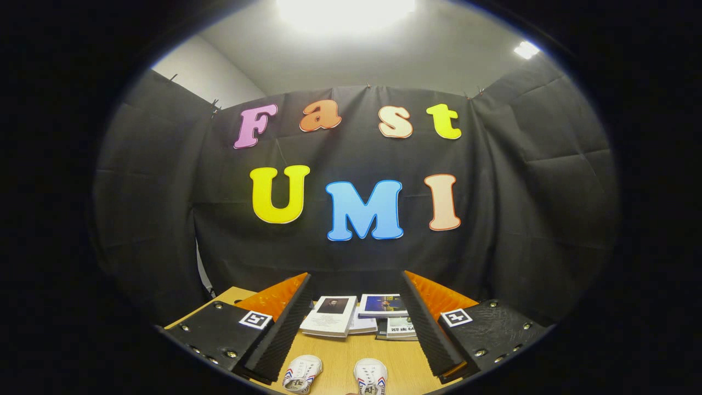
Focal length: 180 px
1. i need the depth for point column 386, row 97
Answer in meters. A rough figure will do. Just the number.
0.88
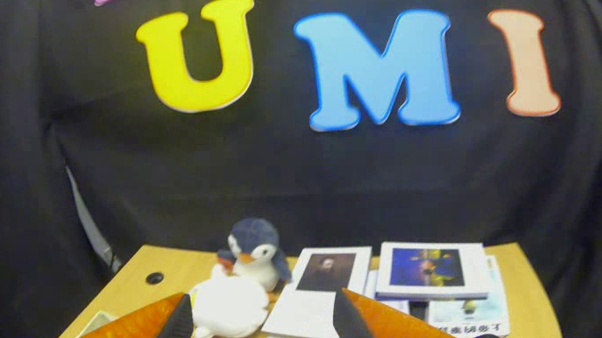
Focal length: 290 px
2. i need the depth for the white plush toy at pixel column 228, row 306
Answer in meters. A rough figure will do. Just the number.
0.48
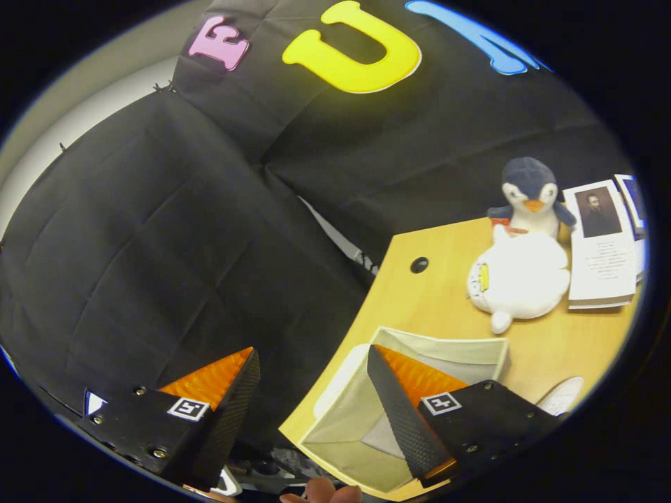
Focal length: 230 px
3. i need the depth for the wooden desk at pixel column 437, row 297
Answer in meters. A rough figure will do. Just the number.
0.48
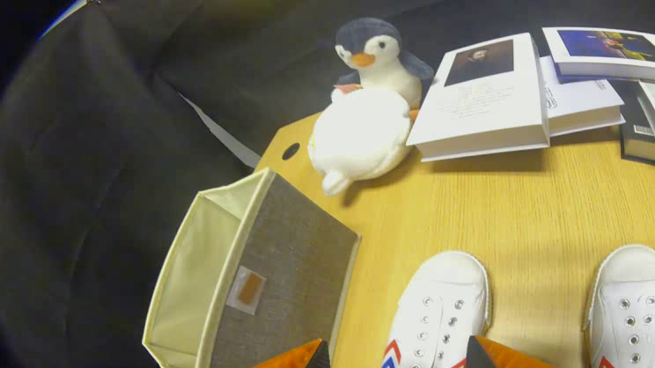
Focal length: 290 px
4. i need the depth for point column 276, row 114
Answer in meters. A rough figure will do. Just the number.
0.92
